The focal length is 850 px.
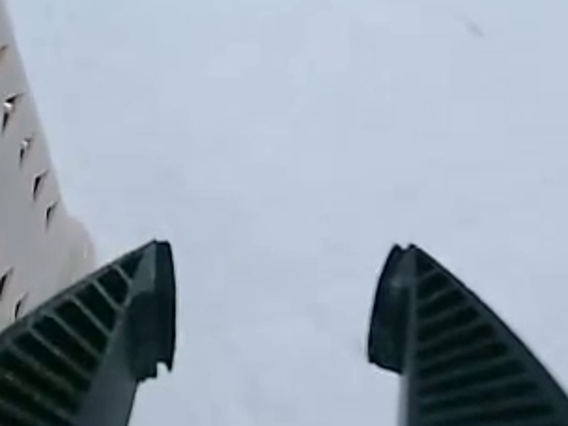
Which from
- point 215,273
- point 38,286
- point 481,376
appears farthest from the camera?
point 215,273

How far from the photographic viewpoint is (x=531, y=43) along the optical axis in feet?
0.990

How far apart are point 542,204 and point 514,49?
60mm

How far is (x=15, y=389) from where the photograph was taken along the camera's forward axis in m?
0.099

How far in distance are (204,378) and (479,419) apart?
0.154 m

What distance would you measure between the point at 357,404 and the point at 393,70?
0.381ft

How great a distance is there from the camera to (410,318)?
121 millimetres

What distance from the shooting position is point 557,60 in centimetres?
29.8

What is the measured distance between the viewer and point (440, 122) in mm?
286

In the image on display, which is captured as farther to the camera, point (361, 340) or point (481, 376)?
point (361, 340)

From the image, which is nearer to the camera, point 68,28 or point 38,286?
point 38,286

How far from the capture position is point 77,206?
0.268 m

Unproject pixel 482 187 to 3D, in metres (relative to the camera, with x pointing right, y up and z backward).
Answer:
(0.062, 0.008, -0.275)

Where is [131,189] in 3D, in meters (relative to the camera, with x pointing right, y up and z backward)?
(-0.049, 0.007, -0.272)

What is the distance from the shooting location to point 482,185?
276 mm

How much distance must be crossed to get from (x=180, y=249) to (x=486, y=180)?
0.099 m

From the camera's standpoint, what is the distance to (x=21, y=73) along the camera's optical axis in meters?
0.176

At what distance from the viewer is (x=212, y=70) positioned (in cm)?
29.4

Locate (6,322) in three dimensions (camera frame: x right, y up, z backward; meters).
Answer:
(-0.064, -0.025, -0.193)

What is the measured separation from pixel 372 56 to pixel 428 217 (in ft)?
0.209

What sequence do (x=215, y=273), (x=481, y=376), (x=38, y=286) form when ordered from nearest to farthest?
(x=481, y=376) → (x=38, y=286) → (x=215, y=273)

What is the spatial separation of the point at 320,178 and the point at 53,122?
0.093 meters

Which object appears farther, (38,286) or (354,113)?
(354,113)
